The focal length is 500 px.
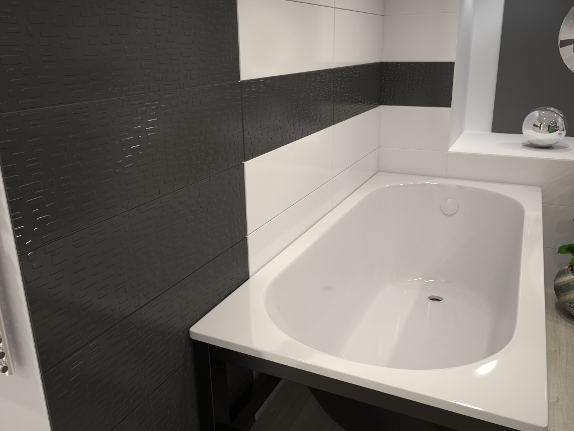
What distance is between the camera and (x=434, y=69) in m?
3.09

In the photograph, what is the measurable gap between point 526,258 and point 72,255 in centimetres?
171

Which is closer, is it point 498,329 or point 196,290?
point 196,290

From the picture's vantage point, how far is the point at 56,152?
105 centimetres

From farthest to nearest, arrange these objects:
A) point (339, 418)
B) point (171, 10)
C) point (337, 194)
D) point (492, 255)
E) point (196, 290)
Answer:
point (492, 255), point (337, 194), point (339, 418), point (196, 290), point (171, 10)

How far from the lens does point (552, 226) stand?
3047 mm

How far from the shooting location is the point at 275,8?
1845 mm

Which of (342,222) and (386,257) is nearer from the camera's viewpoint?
(342,222)

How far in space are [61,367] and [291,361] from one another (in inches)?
23.6

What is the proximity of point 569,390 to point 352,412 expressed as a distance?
4.03ft

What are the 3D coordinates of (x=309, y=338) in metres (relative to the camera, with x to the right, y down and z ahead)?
(0.10, 0.61, 2.19)

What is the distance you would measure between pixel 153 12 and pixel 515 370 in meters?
1.34

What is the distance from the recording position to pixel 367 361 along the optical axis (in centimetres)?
242

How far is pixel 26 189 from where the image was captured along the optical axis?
0.99 m

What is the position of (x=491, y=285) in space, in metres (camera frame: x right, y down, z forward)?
(1.21, 0.51, 2.93)

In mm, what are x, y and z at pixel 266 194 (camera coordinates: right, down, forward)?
(-80, -18, 1948)

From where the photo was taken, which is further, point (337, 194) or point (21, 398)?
point (337, 194)

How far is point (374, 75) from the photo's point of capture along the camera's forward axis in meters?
3.09

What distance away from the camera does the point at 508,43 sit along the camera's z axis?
3.60 meters

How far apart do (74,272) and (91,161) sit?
254 mm

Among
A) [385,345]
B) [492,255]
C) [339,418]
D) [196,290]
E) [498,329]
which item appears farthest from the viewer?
[492,255]

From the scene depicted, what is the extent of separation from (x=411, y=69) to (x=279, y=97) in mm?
1509

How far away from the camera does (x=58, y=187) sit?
106cm
